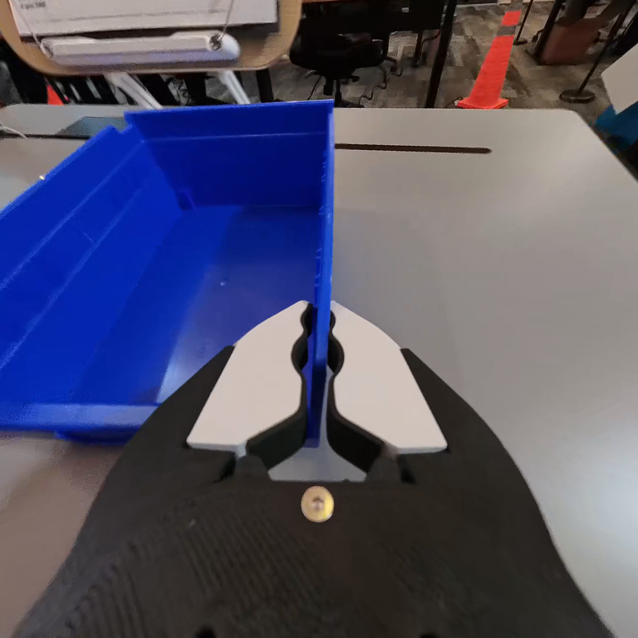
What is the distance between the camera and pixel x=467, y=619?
1.5 in

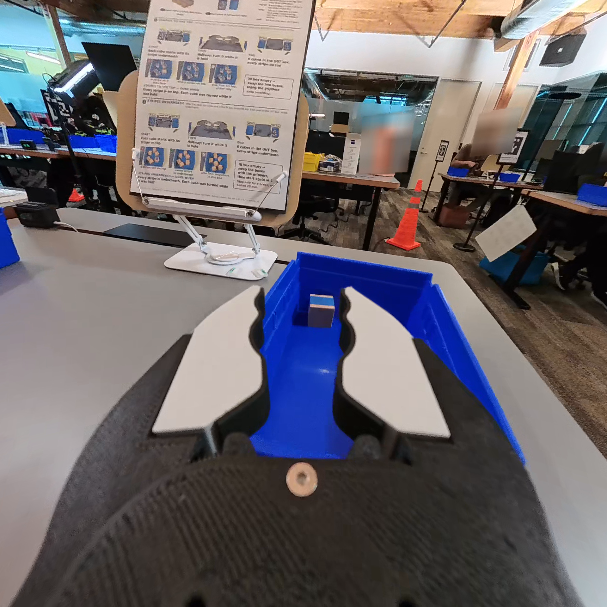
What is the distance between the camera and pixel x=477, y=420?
2.6 in

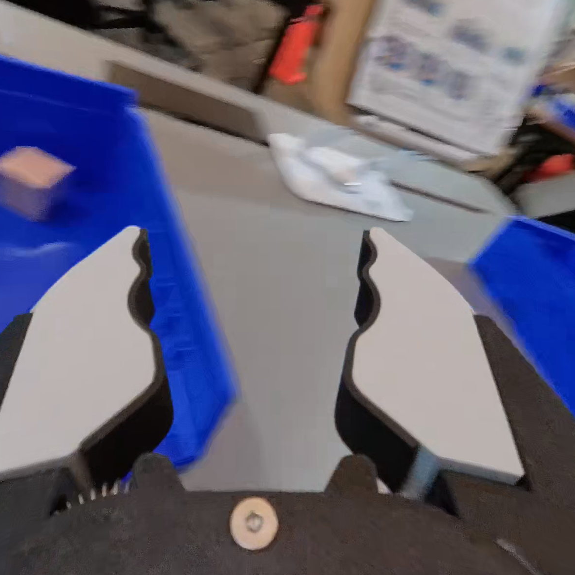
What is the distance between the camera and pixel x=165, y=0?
112.3 in

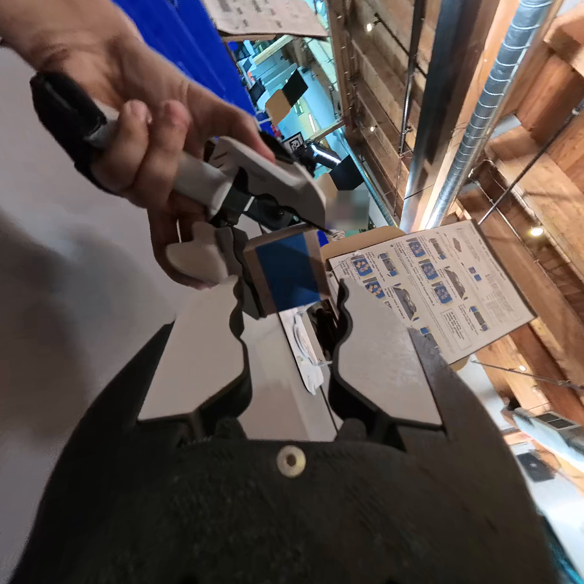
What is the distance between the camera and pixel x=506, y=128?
116.0 in

